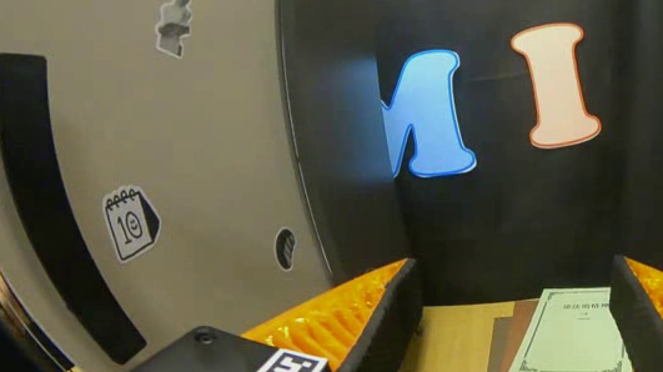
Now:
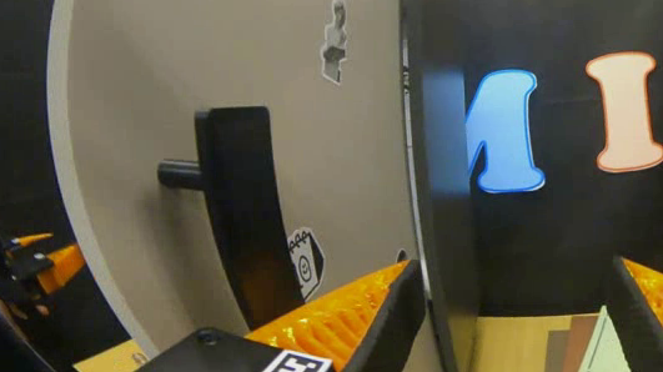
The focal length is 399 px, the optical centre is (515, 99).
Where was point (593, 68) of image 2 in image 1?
[518, 42]
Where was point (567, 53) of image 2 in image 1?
[490, 29]
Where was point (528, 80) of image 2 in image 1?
[451, 59]
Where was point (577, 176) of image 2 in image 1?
[510, 155]
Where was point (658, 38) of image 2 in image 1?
[586, 7]
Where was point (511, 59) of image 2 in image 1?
[432, 39]
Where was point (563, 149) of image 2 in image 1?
[493, 127]
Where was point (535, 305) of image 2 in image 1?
[473, 291]
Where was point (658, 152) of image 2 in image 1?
[594, 125]
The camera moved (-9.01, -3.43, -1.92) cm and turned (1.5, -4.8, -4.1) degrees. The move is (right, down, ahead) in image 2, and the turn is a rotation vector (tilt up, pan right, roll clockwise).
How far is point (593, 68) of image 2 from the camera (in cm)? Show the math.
Match in image 1: (518, 42)
Lens distortion: too large to triangulate
Estimated depth ≈ 90.6 cm
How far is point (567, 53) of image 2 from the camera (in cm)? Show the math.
Match in image 1: (490, 29)
Lens distortion: too large to triangulate
Estimated depth ≈ 91.1 cm
